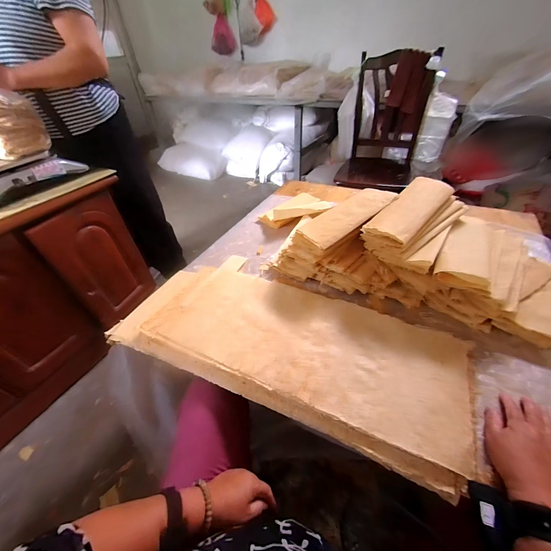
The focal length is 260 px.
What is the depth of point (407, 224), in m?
0.610
